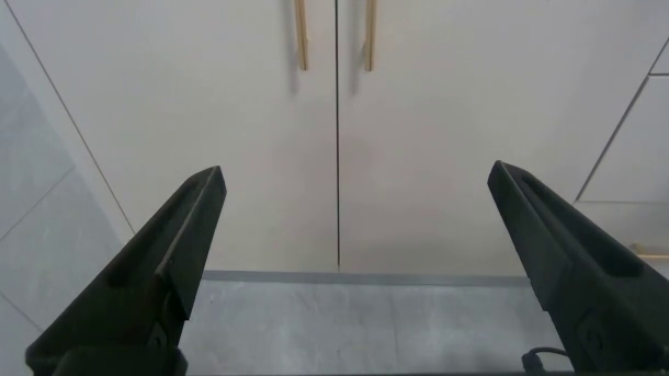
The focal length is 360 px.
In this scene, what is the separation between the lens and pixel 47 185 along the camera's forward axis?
0.51 meters

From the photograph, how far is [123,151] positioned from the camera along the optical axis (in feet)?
1.77

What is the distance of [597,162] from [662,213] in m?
0.20

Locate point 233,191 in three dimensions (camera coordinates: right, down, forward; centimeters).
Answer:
(-17.0, 0.6, 58.7)

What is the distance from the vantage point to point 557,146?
1.702 feet

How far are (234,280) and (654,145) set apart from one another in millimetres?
828

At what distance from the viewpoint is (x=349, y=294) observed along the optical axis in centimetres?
79.8

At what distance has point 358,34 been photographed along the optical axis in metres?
0.43

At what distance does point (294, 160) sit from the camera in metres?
0.55

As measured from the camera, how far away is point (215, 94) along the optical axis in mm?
479

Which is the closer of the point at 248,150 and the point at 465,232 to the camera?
the point at 248,150

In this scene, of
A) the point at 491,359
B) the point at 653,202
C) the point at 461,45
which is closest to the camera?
the point at 461,45

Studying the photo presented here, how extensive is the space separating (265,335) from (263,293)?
10.3 centimetres

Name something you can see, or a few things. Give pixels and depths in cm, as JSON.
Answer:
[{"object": "double cabinet doors", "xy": [337, 122], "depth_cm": 50.8}]

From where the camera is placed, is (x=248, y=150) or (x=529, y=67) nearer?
(x=529, y=67)

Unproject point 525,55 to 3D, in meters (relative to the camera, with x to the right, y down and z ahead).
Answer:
(0.237, -0.165, 0.438)

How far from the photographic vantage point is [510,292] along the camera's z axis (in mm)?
795

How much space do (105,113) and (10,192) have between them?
158 mm
